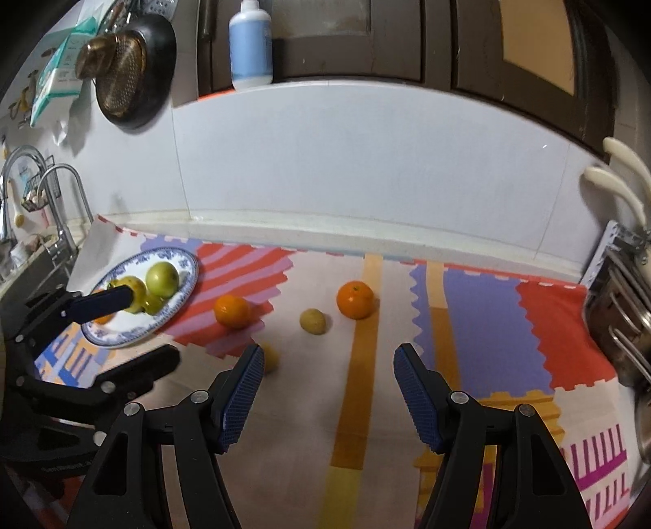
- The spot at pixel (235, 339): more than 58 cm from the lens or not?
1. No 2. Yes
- 1
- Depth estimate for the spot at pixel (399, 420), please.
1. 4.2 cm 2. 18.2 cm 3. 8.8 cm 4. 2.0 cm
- 2
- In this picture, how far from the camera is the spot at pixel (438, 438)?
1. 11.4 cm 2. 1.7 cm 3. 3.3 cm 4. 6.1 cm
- 4
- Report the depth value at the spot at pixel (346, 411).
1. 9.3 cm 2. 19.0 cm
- 2
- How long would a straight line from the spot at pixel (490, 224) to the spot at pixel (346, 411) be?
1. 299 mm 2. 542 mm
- 1
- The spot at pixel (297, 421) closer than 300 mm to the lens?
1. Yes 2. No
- 1
